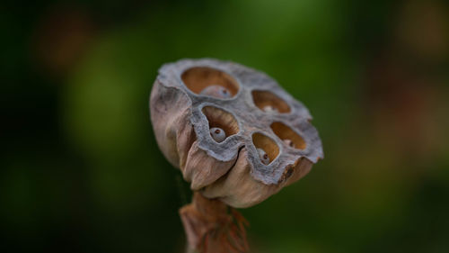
1. I'd like the distance from the camera to point (247, 138). In centimeters, please. Reply in plain English.
The camera is separated from point (247, 138) by 18.7 cm.
2. At what distance from the camera does the seed hole seen at (210, 82) appear, in centimeters? Reply in plain English.
The distance from the camera to the seed hole seen at (210, 82) comes out to 21.7 cm.
3. What's the z-distance of the gray-brown pod rim seen at (246, 118) from the camera, in centimeters? Reply in plain English.
From where the picture was taken, the gray-brown pod rim seen at (246, 118) is about 19.8 cm away.
4. From the seed hole seen at (210, 82), how far is the gray-brown pod rim seen at (246, 118), in centimeters? Reply in plain English.
In the real scene, the seed hole seen at (210, 82) and the gray-brown pod rim seen at (246, 118) are separated by 2.3 cm, point to point.
5. How far is point (247, 138) located from point (264, 121), in centimeters? Reply in plain English.
Measured point to point, point (247, 138) and point (264, 121) are 1.5 cm apart.
